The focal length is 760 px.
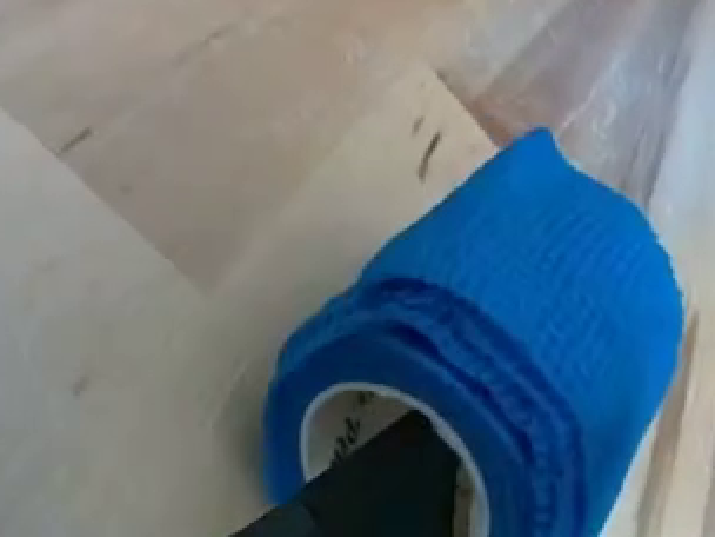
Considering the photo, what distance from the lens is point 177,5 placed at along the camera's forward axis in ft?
0.461

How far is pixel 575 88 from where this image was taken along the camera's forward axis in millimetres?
215

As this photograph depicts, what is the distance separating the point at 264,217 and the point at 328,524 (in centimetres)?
7.6

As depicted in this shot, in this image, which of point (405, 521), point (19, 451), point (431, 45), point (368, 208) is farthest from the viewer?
point (431, 45)

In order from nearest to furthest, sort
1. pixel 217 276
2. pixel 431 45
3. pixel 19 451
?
1. pixel 19 451
2. pixel 217 276
3. pixel 431 45

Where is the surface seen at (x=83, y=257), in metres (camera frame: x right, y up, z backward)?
(-0.038, 0.001, -0.116)

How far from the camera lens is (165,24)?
13.8 centimetres

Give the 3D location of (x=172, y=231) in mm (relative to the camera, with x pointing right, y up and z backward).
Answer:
(-28, 5, -125)

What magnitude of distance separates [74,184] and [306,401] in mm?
47

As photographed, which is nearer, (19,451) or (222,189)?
(19,451)

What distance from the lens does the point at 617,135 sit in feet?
0.726

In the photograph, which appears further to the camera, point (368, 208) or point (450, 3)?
point (450, 3)

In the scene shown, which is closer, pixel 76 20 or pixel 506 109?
pixel 76 20

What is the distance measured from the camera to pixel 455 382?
8.8cm

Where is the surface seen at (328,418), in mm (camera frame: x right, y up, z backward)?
(-4, -20, -105)

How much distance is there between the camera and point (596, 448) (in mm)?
91

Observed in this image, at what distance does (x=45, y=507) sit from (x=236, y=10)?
9.1 centimetres

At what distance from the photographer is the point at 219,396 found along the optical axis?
0.120m

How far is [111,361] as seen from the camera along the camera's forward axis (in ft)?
0.371

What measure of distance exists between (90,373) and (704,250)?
0.630 ft

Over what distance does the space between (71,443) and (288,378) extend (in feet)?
0.095

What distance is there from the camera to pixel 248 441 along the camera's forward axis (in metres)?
0.121

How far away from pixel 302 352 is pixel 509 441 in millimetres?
30
